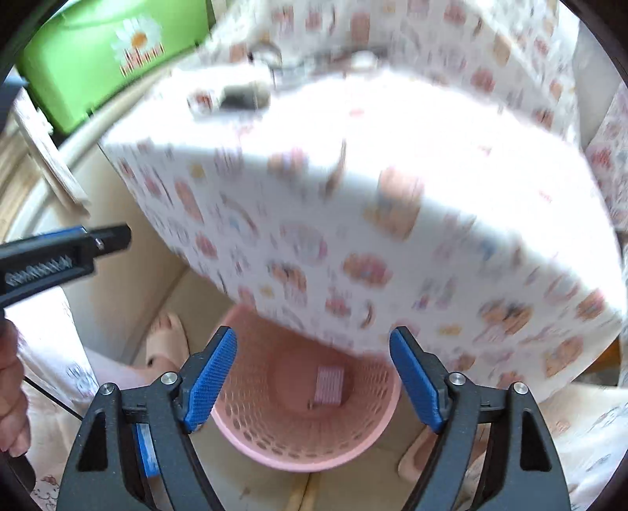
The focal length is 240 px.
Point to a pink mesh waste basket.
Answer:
[302,428]

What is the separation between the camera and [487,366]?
0.177m

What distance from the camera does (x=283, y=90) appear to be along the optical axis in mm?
161

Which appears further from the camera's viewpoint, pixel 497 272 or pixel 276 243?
pixel 276 243

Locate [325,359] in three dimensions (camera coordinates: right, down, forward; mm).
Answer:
(22, 186, 447)

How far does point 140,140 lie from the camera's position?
5.99 inches

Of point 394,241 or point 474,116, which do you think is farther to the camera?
point 474,116

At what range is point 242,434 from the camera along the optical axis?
235 millimetres

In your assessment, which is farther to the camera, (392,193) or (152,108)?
(152,108)

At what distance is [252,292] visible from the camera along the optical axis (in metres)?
0.248

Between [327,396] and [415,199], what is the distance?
41.1 cm

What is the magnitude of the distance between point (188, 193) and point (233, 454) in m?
0.506

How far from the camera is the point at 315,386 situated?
423mm

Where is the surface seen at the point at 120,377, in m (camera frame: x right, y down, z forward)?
(-0.316, 0.184, 0.267)

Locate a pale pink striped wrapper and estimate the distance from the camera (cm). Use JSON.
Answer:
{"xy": [328, 385], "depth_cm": 41.2}

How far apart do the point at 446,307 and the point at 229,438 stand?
0.269 meters

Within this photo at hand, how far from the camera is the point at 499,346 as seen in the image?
135 mm

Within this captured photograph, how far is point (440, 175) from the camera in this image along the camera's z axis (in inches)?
4.06

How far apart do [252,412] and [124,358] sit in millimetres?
409
